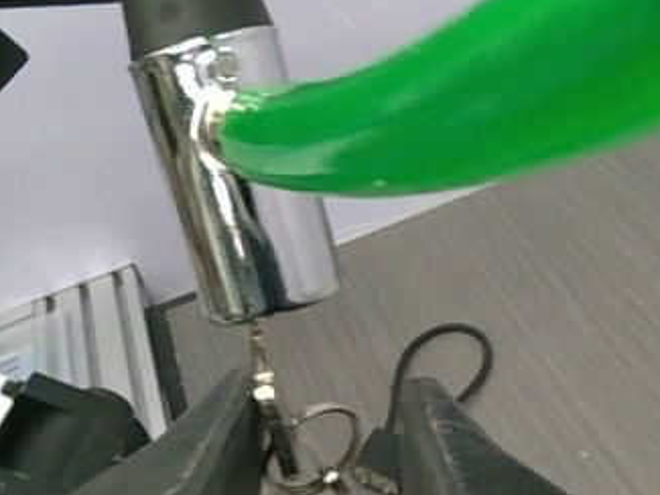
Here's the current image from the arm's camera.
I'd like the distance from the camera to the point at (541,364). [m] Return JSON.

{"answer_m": 0.556}

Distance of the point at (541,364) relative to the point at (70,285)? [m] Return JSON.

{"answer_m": 0.407}

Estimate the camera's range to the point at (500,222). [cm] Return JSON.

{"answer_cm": 67.8}

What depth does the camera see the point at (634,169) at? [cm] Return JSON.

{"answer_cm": 68.7}

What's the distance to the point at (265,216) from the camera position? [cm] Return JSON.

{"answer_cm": 11.6}

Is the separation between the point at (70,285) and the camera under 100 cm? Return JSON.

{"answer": true}

